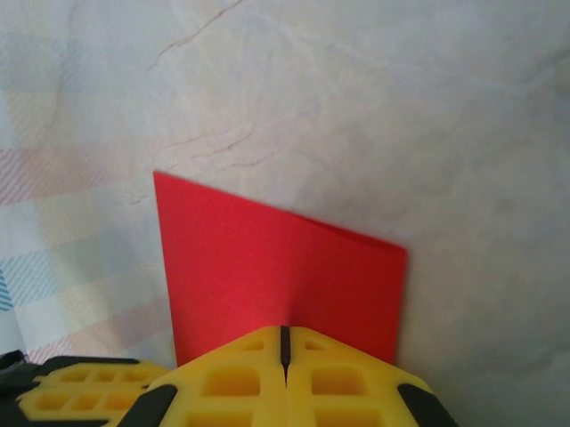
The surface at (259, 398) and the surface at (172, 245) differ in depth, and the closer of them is the surface at (259, 398).
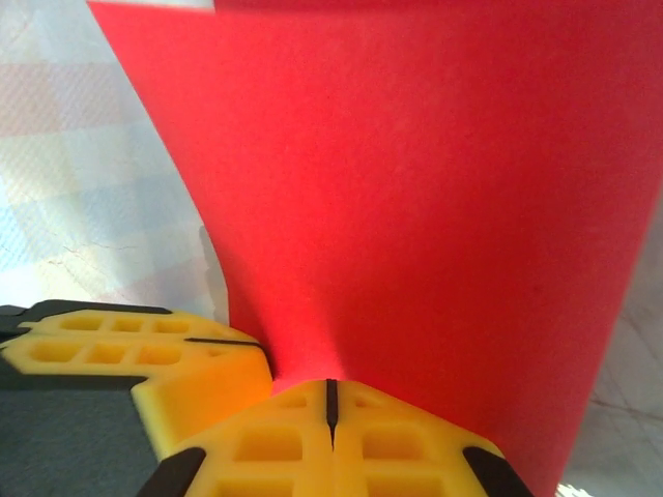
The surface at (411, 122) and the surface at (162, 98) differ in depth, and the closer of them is the surface at (411, 122).
